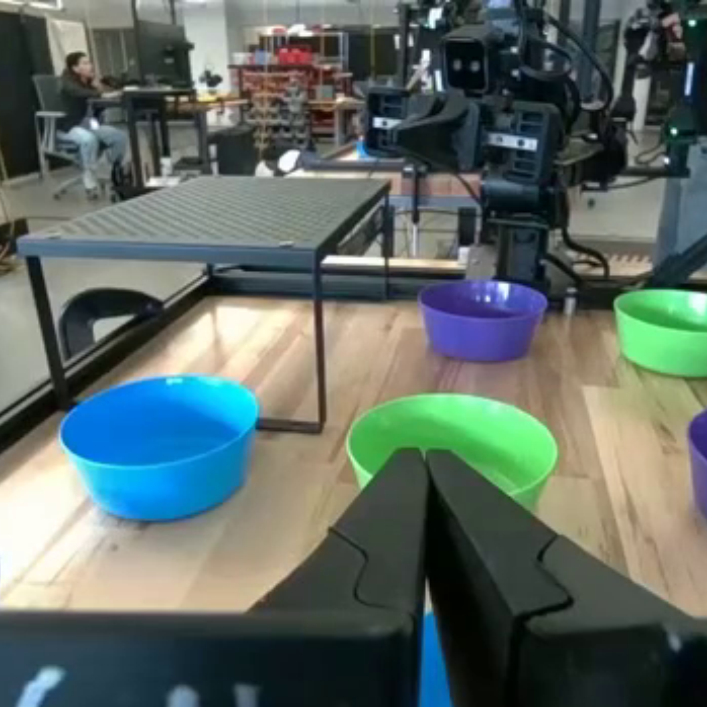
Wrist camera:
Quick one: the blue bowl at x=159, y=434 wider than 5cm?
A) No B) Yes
B
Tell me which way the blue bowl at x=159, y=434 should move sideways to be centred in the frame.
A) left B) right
B
